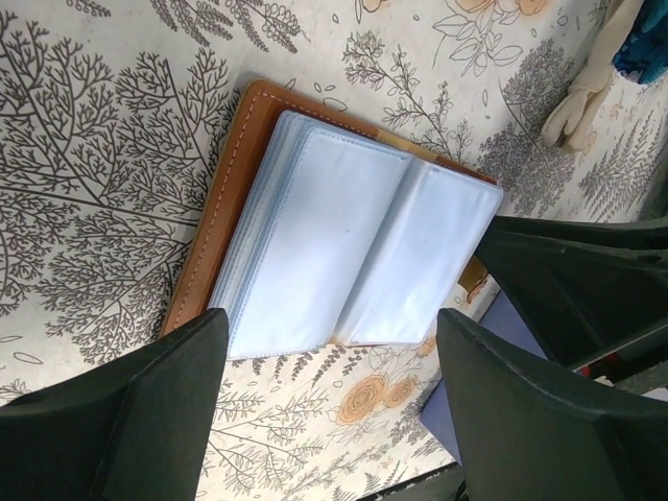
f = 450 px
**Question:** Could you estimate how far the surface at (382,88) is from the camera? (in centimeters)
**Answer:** Roughly 16.9 cm

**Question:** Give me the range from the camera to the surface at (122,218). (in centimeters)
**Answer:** Roughly 13.4 cm

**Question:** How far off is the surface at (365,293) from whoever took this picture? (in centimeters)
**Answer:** Roughly 20.9 cm

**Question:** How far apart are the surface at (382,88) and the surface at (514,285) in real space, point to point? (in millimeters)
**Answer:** Roughly 124 mm

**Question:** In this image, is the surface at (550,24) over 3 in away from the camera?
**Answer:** Yes

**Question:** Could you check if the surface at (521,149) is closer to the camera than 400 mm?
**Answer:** Yes

